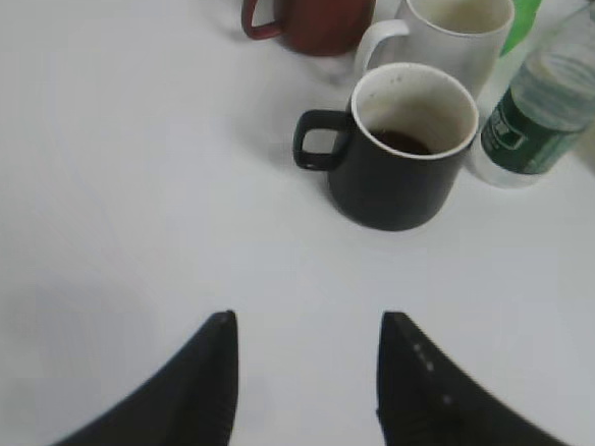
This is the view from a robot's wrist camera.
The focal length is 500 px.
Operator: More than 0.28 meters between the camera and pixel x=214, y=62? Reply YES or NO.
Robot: YES.
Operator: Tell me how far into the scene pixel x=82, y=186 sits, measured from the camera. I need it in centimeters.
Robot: 37
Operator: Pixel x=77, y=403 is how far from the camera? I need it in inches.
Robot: 12
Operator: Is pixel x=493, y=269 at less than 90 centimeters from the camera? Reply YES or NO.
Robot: YES.
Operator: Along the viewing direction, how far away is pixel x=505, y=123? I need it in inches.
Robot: 14
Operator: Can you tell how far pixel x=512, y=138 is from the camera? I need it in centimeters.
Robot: 35
